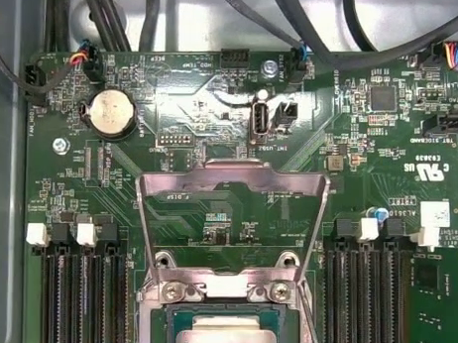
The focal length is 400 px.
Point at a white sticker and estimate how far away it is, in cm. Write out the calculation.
Position in the image: (433, 212)
Edge pixels: (420, 214), (449, 214)
Apparent size = 449 - 420 = 29 px
Physical size ≈ 1.3 cm
Depth = focal length · physical size / apparent size = 400 · 1.3 / 29 = 17.9 cm
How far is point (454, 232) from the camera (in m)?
0.17
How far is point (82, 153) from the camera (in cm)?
17.8
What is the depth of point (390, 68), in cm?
17.9
